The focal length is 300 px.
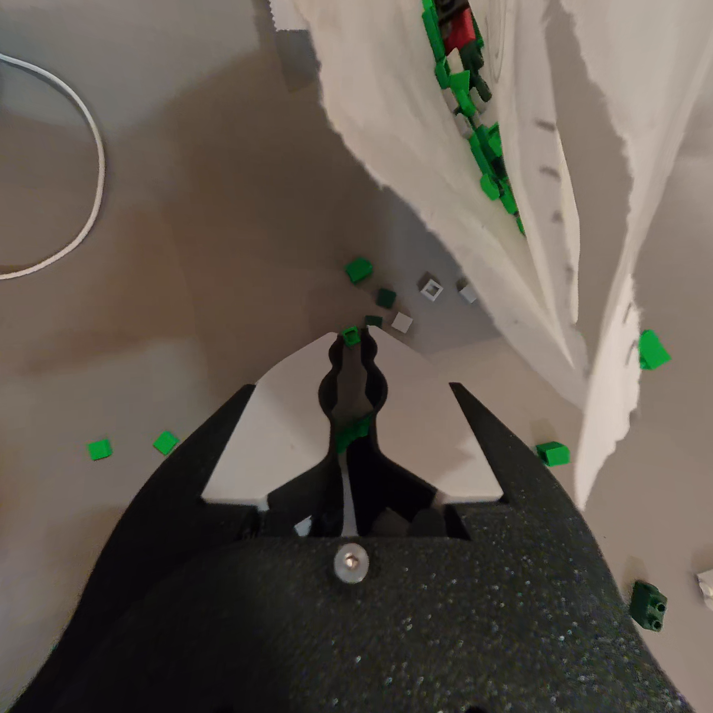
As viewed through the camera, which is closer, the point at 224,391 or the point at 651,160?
the point at 651,160

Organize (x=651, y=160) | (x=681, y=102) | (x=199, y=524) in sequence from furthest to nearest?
(x=681, y=102), (x=199, y=524), (x=651, y=160)

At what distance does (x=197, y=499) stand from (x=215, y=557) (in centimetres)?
1.7

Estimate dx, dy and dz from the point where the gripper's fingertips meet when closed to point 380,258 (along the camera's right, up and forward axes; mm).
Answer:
(13, 38, 2)

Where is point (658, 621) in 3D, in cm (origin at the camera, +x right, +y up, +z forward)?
(13.6, -11.9, 13.5)

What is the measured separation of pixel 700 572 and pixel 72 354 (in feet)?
1.060

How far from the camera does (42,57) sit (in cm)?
14.6

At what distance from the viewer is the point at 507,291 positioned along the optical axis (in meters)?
0.046

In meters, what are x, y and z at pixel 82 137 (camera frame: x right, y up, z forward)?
(-0.134, 0.107, 0.147)

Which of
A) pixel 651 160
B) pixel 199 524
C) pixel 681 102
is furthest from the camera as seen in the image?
pixel 681 102

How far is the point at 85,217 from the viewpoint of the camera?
0.147 m

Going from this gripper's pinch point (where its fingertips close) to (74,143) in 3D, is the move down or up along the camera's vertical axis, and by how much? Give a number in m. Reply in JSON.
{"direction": "up", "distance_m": 0.095}

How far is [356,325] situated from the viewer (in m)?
0.146

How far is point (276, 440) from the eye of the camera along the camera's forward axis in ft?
0.249

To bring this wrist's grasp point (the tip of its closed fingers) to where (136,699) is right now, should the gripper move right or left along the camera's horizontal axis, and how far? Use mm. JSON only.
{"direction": "left", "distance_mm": 26}

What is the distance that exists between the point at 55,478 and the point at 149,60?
210mm

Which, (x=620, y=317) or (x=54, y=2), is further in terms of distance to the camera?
(x=54, y=2)

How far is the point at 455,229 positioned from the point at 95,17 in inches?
8.96

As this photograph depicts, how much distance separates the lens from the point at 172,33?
0.146 metres

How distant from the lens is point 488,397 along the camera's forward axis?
0.146 m

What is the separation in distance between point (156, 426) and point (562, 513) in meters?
0.165

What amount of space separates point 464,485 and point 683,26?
7.0 cm

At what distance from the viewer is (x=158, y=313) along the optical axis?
147 mm

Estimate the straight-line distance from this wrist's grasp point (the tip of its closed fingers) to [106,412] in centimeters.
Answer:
12.7

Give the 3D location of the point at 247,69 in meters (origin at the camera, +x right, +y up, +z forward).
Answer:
(-0.053, 0.140, 0.146)

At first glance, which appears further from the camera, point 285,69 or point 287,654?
point 285,69

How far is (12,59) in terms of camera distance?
14.4cm
